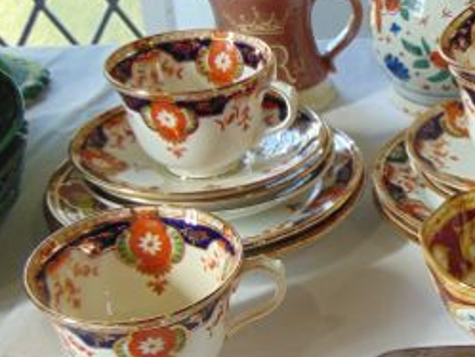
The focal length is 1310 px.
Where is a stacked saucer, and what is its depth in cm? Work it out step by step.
Location: (241, 195)
Edges: (54, 176), (363, 180)
Size in the image = √((363 − 54)² + (180 − 176)²) = 309 px
Actual size ≈ 16.0 cm
Depth = focal length × actual size / size in the image = 1310 × 16.0 / 309 = 67.8 cm
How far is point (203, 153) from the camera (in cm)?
65.8
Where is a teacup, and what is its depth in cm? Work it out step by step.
Location: (145, 289)
Edges: (25, 287), (283, 289)
Size in the image = √((283 − 25)² + (289 − 287)²) = 258 px
Actual size ≈ 12.1 cm
Depth = focal length × actual size / size in the image = 1310 × 12.1 / 258 = 61.4 cm
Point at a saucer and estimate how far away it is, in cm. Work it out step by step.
Location: (245, 220)
Edges: (46, 205), (355, 201)
Size in the image = √((355 − 46)² + (205 − 201)²) = 309 px
Actual size ≈ 16.0 cm
Depth = focal length × actual size / size in the image = 1310 × 16.0 / 309 = 67.8 cm
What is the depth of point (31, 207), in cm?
73.6
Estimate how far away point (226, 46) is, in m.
0.70
